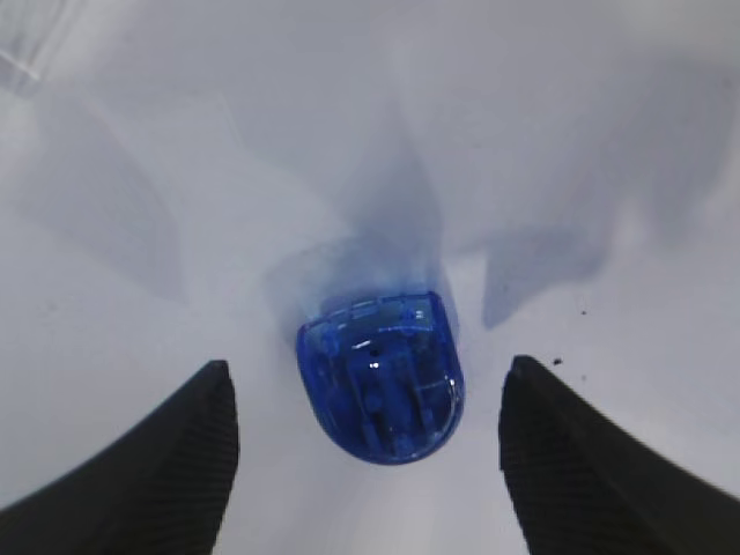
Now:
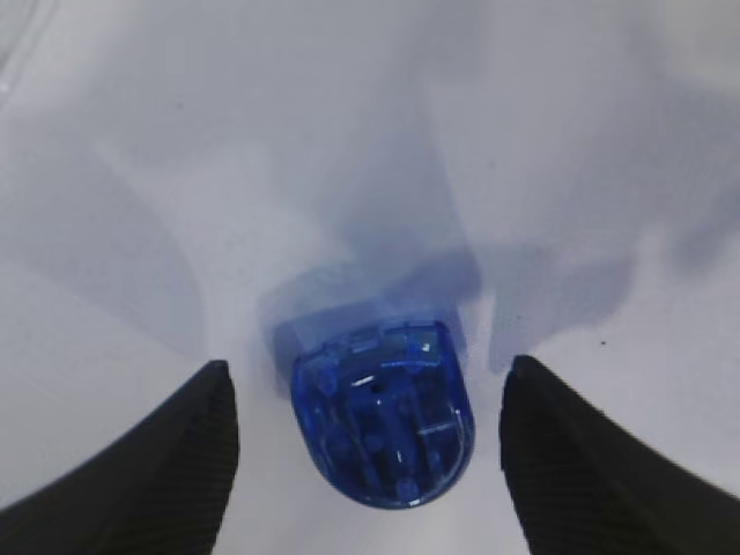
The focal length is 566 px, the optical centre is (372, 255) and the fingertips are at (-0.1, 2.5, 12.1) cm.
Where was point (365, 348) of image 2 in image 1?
[364, 314]
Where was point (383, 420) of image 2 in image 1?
[381, 381]
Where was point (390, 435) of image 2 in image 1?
[387, 395]
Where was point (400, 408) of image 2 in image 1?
[396, 370]
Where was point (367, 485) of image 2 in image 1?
[366, 442]
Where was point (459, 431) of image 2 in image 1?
[450, 391]
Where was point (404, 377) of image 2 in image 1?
[399, 341]
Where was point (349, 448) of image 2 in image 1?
[351, 407]
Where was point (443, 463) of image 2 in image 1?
[436, 421]
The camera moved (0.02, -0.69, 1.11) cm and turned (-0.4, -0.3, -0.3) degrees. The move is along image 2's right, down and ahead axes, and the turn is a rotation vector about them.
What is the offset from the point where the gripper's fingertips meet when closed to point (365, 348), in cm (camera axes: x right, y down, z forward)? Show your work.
In image 1: (364, 314)
Lens distortion: small
Corrected for the turn = (364, 314) rotated by (0.4, 0.3, 0.3) degrees = (367, 310)
Shift in y = 310 - 348 = -38 px
Pixels from centre = 310 - 255 = 55 px
Depth = (focal length · move down - pixels from centre · move ahead) / shift = (566 · (-0.69) - 55 · 1.11) / (-38) = (-390.54 - 61.05) / (-38) = -451.59 / (-38) = 11.9 cm
Right of the camera = (x - centre x) · depth / focal length = (365 - 372) · 11.9 / 566 = -0.1 cm
Down from the camera = (y - centre y) · depth / focal length = (348 - 255) · 11.9 / 566 = 2.0 cm
Offset = (right, down, depth) - fingertips = (-0.1, 2.0, 11.9) - (-0.1, 2.5, 12.1) = (0.0, -0.5, -0.2) cm
Between the fingers? yes
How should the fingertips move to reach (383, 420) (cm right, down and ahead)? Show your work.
In image 1: (381, 381)
Lens distortion: small
Corrected for the turn = (381, 381) rotated by (0.4, 0.3, 0.3) degrees = (383, 377)
Shift in y = 377 - 420 = -43 px
Pixels from centre = 377 - 255 = 122 px
Depth = (focal length · move down - pixels from centre · move ahead) / shift = (566 · (-0.69) - 122 · 1.11) / (-43) = (-390.54 - 135.42) / (-43) = -525.96 / (-43) = 12.2 cm
Right of the camera = (x - centre x) · depth / focal length = (383 - 372) · 12.2 / 566 = 0.2 cm
Down from the camera = (y - centre y) · depth / focal length = (420 - 255) · 12.2 / 566 = 3.6 cm
Offset = (right, down, depth) - fingertips = (0.2, 3.6, 12.2) - (-0.1, 2.5, 12.1) = (0.3, 1.1, 0.1) cm
Between the fingers? yes
